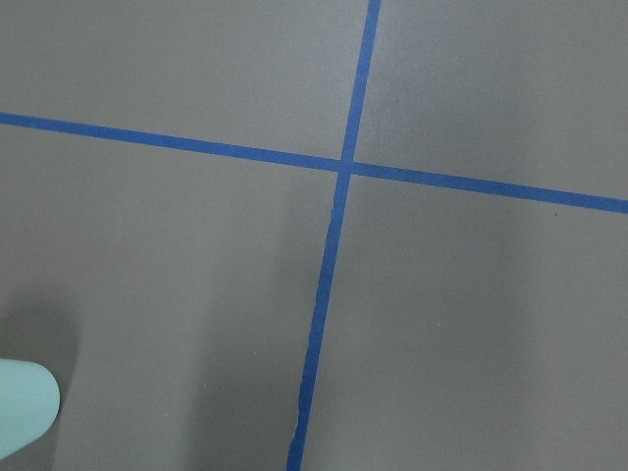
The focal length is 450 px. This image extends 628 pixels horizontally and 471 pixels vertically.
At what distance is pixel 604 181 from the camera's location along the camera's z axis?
34.4cm

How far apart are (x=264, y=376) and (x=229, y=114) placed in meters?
0.211

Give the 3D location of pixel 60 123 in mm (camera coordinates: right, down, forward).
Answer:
(-216, -94, 385)

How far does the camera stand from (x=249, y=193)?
0.361 metres

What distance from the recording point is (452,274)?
1.108ft

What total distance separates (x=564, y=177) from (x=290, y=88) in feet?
0.744

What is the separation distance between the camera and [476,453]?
313 millimetres

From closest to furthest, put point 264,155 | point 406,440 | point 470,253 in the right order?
point 406,440 → point 470,253 → point 264,155

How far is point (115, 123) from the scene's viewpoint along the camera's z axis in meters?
0.381

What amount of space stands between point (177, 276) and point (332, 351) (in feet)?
0.435

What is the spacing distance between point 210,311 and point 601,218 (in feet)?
0.994

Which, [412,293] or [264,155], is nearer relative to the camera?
[412,293]

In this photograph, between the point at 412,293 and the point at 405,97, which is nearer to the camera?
the point at 412,293

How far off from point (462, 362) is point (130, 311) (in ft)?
0.823

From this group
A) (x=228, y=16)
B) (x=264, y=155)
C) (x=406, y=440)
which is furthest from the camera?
(x=228, y=16)

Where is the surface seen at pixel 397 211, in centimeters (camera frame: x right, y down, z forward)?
(6.5, -1.7, 35.0)

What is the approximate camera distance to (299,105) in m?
0.373

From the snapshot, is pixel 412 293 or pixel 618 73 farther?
pixel 618 73

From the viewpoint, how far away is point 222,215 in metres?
0.359

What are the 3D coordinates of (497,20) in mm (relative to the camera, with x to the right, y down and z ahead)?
(153, -178, 375)

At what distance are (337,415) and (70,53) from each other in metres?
0.377

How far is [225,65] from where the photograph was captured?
0.385 metres

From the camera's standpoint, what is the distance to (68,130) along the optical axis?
38.3 centimetres
